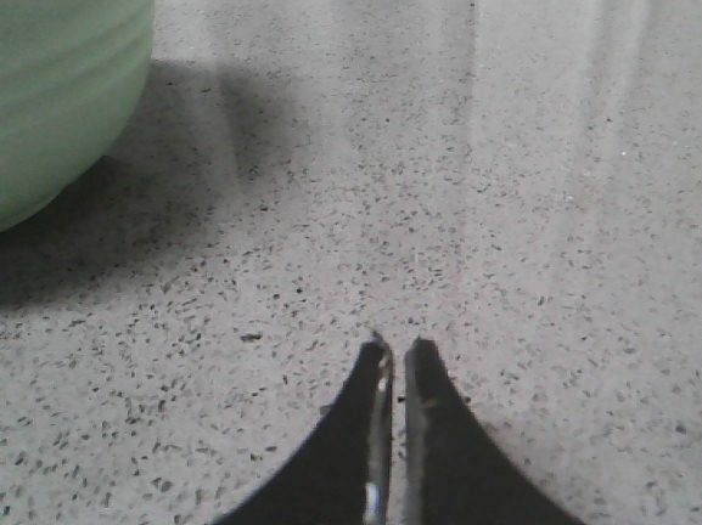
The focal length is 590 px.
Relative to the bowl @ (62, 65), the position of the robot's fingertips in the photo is lower.
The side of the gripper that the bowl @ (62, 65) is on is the left.
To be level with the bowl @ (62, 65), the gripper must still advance 7.7cm.
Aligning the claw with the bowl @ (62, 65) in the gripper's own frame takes 9.3cm left and 5.3cm up.
